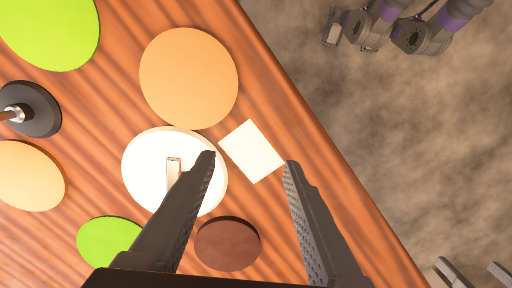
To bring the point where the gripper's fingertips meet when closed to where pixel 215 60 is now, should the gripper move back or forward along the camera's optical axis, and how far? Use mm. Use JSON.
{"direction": "forward", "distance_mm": 227}

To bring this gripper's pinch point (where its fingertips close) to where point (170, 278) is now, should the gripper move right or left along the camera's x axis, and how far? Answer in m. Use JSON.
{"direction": "left", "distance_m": 0.017}

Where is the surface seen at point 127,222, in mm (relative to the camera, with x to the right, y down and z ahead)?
(-318, 195, 529)

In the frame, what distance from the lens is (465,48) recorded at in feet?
3.574

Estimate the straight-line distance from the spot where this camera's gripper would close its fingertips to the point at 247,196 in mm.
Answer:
364

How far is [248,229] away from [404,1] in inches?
27.84

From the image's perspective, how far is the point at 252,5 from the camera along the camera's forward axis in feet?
3.334

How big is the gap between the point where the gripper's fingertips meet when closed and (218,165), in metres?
0.314

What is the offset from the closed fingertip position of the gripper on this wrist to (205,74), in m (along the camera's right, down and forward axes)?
(-0.091, -0.148, 0.236)

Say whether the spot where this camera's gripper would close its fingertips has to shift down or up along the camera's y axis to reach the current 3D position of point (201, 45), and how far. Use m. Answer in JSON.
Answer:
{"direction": "up", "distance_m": 0.195}

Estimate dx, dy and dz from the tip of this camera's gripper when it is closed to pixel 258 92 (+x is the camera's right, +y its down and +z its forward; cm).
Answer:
(1.0, -12.0, 26.4)

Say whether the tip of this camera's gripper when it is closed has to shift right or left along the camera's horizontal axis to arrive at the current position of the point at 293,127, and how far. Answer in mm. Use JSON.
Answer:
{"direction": "right", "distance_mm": 85}

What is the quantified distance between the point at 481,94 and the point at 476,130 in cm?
21.0

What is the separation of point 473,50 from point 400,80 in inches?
14.65

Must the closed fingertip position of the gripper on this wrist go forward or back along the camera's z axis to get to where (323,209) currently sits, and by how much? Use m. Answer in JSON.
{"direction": "back", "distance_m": 0.059}

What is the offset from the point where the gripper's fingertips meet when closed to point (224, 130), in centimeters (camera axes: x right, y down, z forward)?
(-6.3, -4.5, 29.0)

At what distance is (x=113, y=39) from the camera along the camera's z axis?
39.6cm

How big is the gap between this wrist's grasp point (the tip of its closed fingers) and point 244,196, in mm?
365

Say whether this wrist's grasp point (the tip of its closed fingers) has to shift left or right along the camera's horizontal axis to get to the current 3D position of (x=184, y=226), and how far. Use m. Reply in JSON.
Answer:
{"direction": "left", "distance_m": 0.025}

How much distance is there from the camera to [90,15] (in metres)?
0.376
